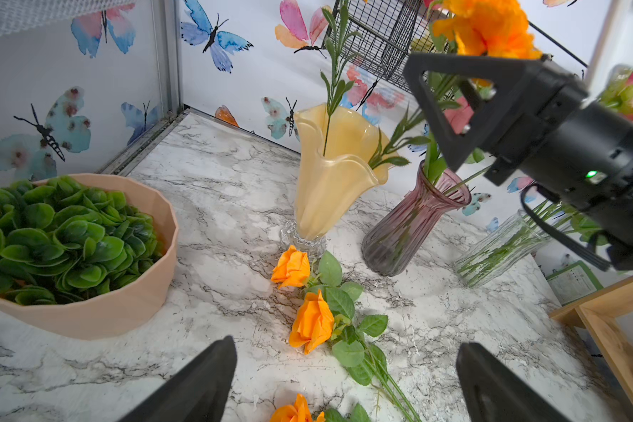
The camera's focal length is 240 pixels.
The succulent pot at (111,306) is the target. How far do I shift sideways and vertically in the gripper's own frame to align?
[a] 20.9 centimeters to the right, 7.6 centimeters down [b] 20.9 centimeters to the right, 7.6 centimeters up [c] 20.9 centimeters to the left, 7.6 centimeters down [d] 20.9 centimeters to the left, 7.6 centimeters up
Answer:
c
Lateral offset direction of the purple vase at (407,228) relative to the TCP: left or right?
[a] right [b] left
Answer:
a
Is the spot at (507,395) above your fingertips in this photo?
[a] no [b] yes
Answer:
a
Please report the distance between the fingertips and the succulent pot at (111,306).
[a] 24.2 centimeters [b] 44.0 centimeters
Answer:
a
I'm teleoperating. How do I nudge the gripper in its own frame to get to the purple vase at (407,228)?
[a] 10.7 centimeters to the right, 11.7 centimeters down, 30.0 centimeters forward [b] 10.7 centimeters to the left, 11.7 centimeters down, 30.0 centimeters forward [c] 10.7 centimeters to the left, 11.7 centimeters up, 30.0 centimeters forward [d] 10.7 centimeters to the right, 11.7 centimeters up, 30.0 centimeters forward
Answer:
a
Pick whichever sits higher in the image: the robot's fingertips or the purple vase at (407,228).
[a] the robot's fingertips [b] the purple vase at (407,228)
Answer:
b
